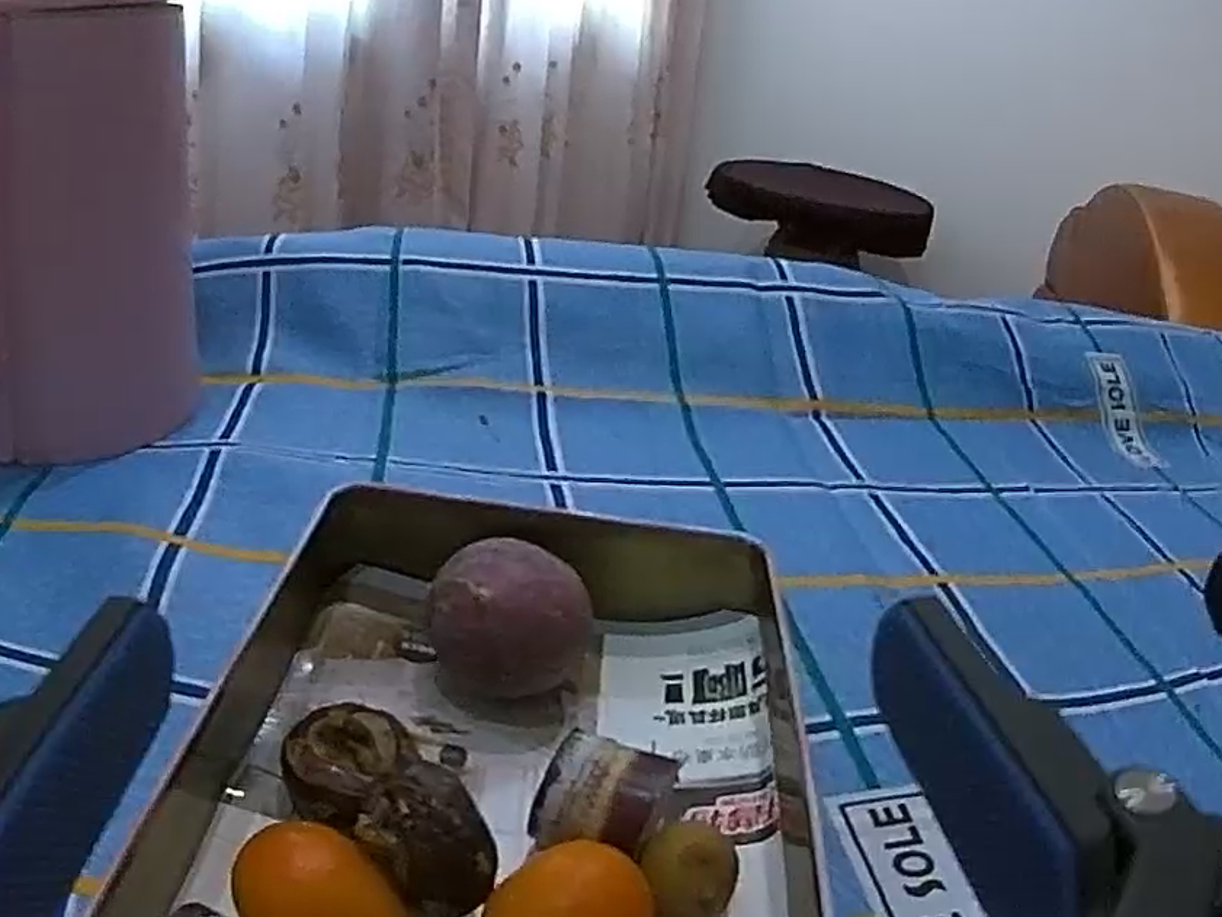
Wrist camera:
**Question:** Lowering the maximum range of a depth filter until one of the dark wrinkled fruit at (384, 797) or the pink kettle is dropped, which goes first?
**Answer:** the pink kettle

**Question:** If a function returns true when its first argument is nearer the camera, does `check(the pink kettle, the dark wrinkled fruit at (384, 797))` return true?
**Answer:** no

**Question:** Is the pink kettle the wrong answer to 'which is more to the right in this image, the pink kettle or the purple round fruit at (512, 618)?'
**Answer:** yes

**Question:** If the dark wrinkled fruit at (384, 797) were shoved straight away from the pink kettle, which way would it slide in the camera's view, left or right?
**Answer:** right

